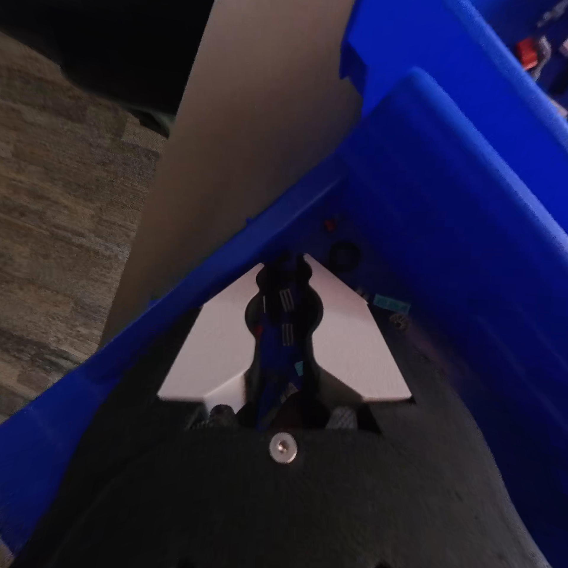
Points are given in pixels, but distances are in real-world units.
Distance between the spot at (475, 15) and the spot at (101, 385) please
about 230 millimetres

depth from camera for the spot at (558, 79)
about 150 millimetres

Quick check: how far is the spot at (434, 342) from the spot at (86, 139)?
about 1491 millimetres

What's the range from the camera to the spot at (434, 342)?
about 170 millimetres

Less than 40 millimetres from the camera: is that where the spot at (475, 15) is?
no

